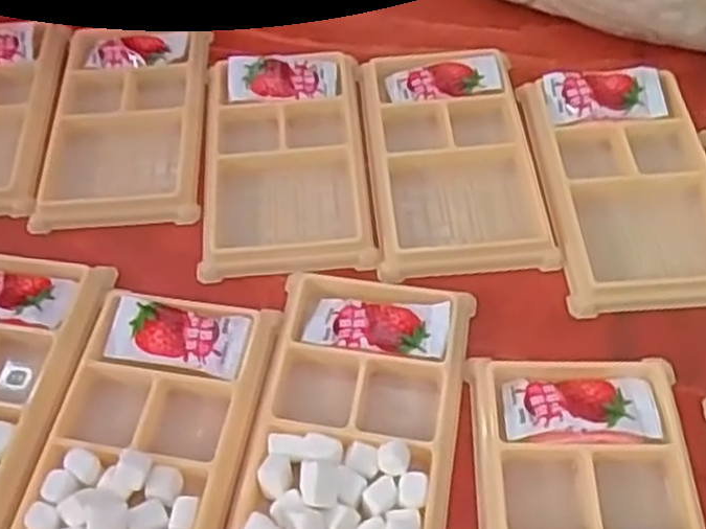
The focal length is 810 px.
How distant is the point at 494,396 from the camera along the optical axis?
0.314m

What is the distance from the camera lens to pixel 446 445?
30.8cm

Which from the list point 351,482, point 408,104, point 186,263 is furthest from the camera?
point 408,104

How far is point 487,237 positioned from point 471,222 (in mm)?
11

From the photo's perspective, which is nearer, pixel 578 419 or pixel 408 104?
pixel 578 419

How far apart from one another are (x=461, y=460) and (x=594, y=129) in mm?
178

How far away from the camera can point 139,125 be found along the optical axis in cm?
40.7

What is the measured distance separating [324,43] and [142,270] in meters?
0.167

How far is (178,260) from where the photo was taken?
0.366 m

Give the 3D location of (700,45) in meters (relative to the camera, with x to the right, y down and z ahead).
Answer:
(0.176, -0.111, 0.416)

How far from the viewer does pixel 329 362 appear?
12.88 inches

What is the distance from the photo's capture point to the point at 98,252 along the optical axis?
36.7cm

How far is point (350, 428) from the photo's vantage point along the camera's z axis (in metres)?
0.307

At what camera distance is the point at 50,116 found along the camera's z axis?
409mm

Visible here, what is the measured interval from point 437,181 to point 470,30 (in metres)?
0.106

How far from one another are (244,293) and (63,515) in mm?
117

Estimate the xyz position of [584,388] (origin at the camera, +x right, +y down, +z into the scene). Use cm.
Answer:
(9.0, 4.8, 31.7)

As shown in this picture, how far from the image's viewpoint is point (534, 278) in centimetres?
35.8

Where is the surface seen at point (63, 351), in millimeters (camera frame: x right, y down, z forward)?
(-120, 36, 332)

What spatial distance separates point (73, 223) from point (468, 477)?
0.696 feet

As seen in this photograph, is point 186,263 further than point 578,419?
Yes

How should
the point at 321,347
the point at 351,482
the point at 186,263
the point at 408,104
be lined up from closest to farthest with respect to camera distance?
the point at 351,482 → the point at 321,347 → the point at 186,263 → the point at 408,104

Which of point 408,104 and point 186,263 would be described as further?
point 408,104
